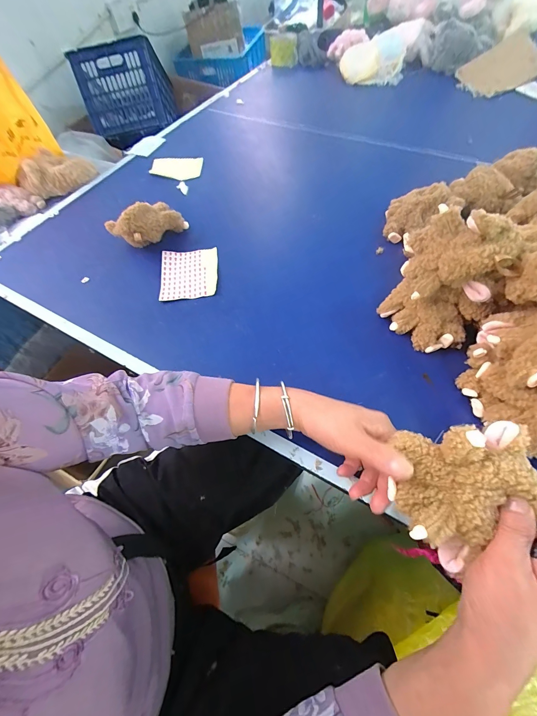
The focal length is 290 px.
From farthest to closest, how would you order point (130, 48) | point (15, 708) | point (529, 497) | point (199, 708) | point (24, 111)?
point (130, 48) → point (24, 111) → point (199, 708) → point (529, 497) → point (15, 708)

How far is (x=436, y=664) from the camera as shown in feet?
0.676

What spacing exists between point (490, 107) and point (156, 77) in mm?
1200

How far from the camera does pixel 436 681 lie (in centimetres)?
19.9

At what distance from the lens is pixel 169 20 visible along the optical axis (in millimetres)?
1728

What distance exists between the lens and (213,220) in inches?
24.56

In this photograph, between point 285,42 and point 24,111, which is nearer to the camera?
point 24,111

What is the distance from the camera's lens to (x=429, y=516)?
0.767 ft

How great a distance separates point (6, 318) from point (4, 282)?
127mm

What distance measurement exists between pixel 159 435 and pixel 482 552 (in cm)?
32.1

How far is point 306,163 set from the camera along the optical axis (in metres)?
0.684

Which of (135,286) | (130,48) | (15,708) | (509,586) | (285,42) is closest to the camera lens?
(15,708)

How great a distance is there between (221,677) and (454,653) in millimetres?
280

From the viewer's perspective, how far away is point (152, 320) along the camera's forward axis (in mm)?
487

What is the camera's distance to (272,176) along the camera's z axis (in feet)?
2.308

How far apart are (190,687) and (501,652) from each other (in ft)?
1.114

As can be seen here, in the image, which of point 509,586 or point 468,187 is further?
point 468,187

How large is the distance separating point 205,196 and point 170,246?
0.607 feet

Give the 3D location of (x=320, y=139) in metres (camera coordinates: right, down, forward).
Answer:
(0.124, -0.505, 0.725)

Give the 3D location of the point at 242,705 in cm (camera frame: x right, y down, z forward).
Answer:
(-2.9, 39.0, 30.4)

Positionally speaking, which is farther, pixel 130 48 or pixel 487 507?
pixel 130 48

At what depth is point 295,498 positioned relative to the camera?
804 millimetres

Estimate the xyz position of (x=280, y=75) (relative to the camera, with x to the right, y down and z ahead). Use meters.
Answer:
(0.042, -0.908, 1.023)
